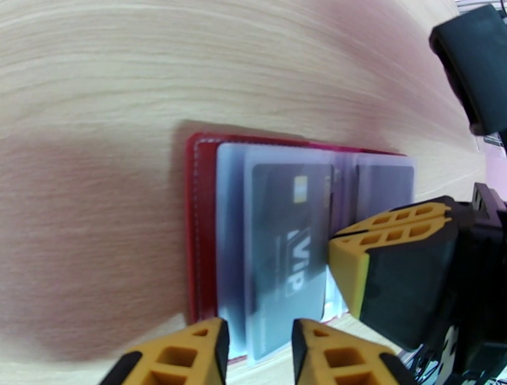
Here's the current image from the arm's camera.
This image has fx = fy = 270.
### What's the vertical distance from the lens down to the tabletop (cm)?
9.7

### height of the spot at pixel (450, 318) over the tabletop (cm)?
7.7

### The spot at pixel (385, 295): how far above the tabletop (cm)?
4.8

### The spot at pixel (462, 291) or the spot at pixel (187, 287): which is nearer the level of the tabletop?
spot at pixel (187, 287)

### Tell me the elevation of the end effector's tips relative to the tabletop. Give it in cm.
2.6

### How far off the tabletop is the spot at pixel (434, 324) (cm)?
7.0

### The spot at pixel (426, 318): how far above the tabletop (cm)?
6.7

